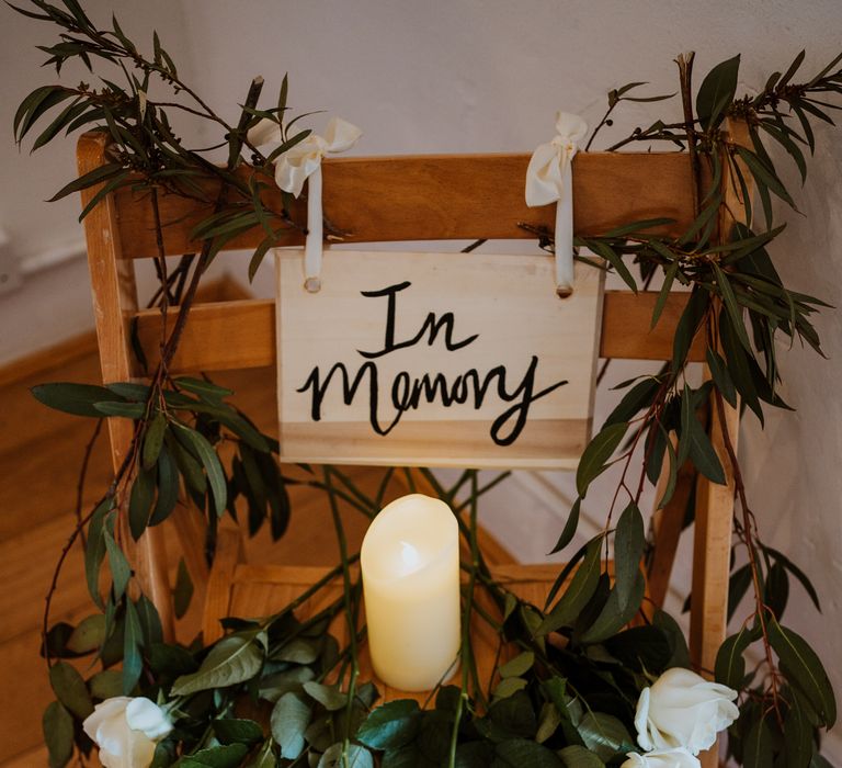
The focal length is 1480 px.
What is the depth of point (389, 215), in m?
1.024
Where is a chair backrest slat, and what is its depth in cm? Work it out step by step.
Location: (439, 201)
Opposite edges: (118, 223), (689, 183)
Apparent size = √((689 − 118)² + (223 − 183)²) = 572 px
Physical size ≈ 39.3 cm
Distance from the camera = focal length × physical size ÷ apparent size = 1480 × 39.3 ÷ 572 = 101.7 cm
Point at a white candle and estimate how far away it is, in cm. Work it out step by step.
Location: (411, 593)
Opposite edges: (411, 494), (411, 689)
Apparent size = 689 − 494 = 195 px
Physical size ≈ 13.9 cm
Distance from the camera = focal length × physical size ÷ apparent size = 1480 × 13.9 ÷ 195 = 105.5 cm
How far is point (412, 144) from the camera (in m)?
1.412
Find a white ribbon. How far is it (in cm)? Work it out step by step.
Location: (557, 189)
Opposite edges: (557, 112), (559, 294)
Apparent size = √((559 − 557)² + (294 − 112)²) = 182 px
Physical size ≈ 12.1 cm
Distance from the camera = focal length × physical size ÷ apparent size = 1480 × 12.1 ÷ 182 = 98.4 cm
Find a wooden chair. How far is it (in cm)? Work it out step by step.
Location: (412, 215)
Opposite edges: (94, 275), (703, 352)
Apparent size = √((703 − 94)² + (352 − 275)²) = 614 px
Physical size ≈ 42.7 cm
Distance from the camera = focal length × physical size ÷ apparent size = 1480 × 42.7 ÷ 614 = 102.9 cm
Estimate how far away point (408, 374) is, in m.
1.044
